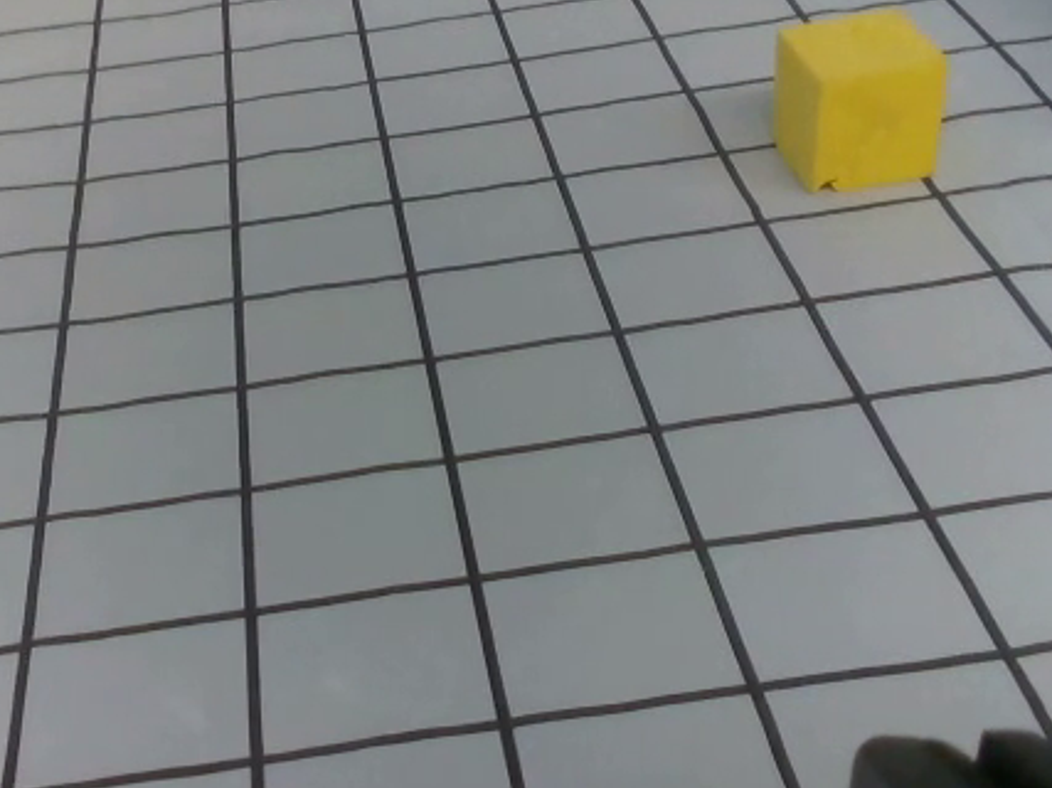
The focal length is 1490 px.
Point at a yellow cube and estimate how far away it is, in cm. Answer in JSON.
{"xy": [856, 97], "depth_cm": 42.3}
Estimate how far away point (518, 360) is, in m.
0.400
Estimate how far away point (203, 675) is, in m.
0.325
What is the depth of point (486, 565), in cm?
34.1
